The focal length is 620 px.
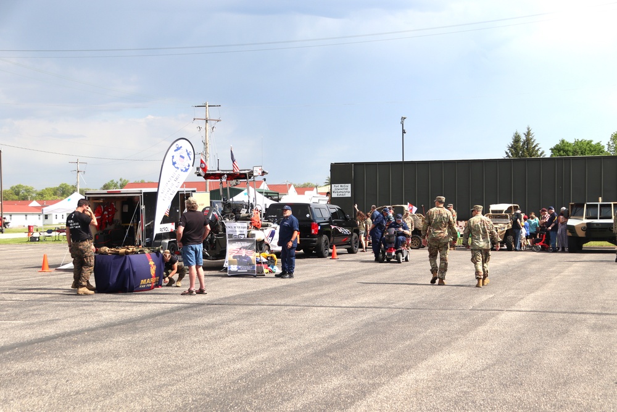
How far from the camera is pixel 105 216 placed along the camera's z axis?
63.7ft

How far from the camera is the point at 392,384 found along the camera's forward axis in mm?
5547

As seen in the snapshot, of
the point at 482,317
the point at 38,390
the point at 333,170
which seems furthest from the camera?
the point at 333,170

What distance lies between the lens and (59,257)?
930 inches

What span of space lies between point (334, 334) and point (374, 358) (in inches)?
54.5

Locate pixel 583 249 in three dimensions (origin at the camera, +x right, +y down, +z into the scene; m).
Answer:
(12.31, 1.96, 27.62)

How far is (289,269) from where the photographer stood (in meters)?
15.0

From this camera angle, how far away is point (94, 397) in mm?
5195

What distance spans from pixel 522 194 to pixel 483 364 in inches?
1085

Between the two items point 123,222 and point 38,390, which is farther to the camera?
point 123,222

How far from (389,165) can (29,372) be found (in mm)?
28673

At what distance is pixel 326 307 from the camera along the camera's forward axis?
1012 centimetres

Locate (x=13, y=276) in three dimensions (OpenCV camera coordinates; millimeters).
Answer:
(-7534, 1795, 15781)

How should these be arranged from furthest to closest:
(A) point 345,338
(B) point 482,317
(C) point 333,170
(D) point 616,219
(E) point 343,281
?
(C) point 333,170, (D) point 616,219, (E) point 343,281, (B) point 482,317, (A) point 345,338

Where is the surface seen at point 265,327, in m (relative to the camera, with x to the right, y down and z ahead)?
(-0.59, 1.64, 8.41)

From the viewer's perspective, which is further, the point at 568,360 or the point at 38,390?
the point at 568,360

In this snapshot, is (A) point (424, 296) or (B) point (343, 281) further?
(B) point (343, 281)

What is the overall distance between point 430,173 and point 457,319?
24.5 m

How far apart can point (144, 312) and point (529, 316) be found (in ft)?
19.3

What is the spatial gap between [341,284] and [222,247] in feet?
16.7

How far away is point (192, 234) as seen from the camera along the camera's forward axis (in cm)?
1181

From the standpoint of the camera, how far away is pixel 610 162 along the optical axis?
30984 mm

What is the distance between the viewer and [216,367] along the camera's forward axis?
6.19m
